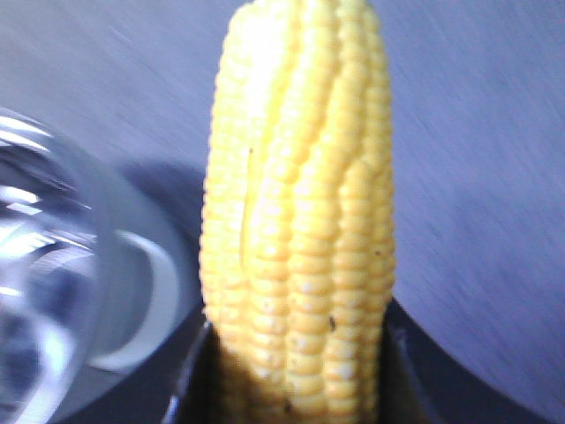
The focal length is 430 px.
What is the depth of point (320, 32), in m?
0.086
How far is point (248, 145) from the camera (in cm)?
8.7
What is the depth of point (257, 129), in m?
0.086
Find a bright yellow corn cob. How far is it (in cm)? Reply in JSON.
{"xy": [297, 243], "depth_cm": 8.3}
